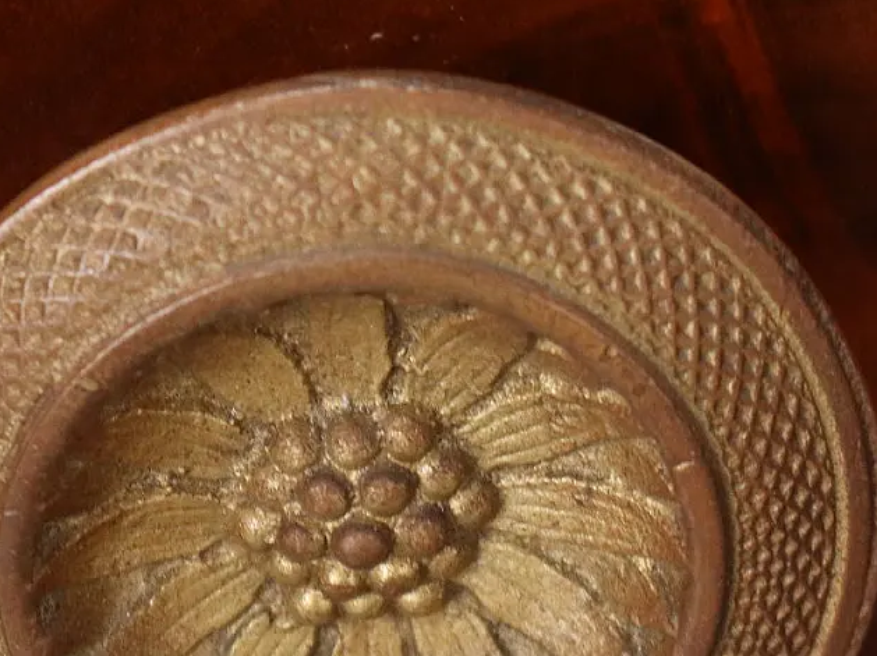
Straight-line distance, the flower rosette ornament at [360, 571] to the beaded center at [363, 514]? Give it in cm. Leave out the unit.
0.3
camera to the beaded center distance pls
Give it in cm. Leave out the unit.
12.1
camera to the round brass knob at [367, 504] distance pls
Give it in cm. Leave out the unit.
12.1
From the round brass knob at [367, 504], how far is the spot at pixel [647, 70]? Give it in cm. Leave out the unit.
2.1
how far is it the spot at pixel [99, 549] to the spot at pixel [563, 645]
Give it in cm. Leave out the unit.
1.9
Checking: how far is the flower rosette ornament from my camera right now? Give it in cm. Leave out the unit.
12.2
